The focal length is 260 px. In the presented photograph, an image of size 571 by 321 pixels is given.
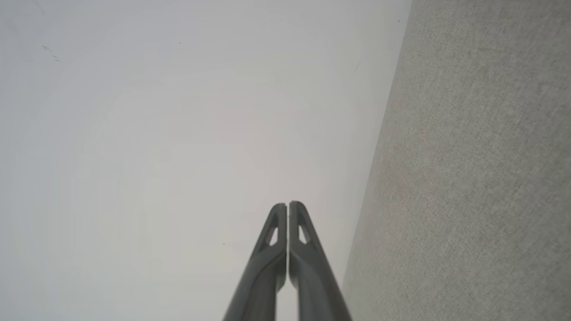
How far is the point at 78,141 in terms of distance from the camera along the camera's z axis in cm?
50.6

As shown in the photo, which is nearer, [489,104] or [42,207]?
[489,104]

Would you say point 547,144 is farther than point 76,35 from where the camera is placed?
No

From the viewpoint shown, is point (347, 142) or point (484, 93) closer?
point (484, 93)

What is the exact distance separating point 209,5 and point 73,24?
0.235m

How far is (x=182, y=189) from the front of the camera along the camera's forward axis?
0.567m

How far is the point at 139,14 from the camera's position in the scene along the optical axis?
0.436m

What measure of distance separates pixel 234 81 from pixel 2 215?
23.71 inches

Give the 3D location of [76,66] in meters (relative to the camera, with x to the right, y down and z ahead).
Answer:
(-0.372, -0.167, 0.455)

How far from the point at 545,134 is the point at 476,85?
67mm

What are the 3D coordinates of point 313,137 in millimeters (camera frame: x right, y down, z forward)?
(57, -46, 540)

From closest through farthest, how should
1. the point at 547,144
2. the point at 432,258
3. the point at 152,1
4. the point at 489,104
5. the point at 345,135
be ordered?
the point at 547,144
the point at 489,104
the point at 432,258
the point at 152,1
the point at 345,135

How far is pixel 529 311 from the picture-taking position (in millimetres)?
141

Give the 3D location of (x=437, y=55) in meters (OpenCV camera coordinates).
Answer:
(0.144, -0.099, 0.248)

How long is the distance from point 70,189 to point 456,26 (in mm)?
703

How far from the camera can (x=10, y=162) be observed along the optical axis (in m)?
0.509

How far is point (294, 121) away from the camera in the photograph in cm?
52.5

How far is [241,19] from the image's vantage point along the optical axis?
0.451m

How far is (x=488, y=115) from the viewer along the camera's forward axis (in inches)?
7.02

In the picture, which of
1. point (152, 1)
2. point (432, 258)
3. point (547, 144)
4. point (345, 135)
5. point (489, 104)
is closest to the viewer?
point (547, 144)

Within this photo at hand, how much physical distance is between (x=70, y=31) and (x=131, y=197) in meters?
0.330

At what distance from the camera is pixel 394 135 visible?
1.106 feet

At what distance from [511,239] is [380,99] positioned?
0.402 meters
